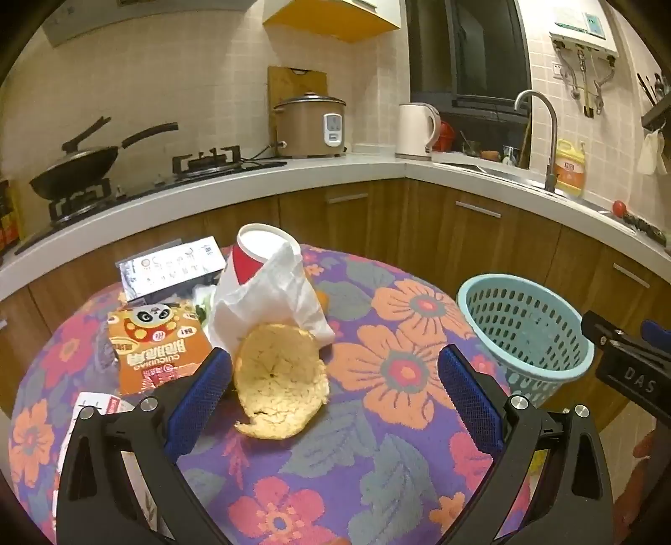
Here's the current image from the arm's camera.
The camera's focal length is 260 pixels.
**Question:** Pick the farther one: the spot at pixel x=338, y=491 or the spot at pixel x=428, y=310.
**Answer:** The spot at pixel x=428, y=310.

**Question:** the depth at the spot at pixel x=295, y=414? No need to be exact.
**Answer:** 6 inches.

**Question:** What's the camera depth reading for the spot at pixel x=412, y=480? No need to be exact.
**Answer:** 5 inches.

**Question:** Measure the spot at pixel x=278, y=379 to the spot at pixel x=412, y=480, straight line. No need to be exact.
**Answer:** 5 inches.

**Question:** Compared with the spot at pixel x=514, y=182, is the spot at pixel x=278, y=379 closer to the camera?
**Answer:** Yes.

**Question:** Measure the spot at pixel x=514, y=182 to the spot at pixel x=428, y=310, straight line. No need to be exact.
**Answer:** 23 inches.

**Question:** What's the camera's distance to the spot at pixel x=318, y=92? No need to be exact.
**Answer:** 40 inches.

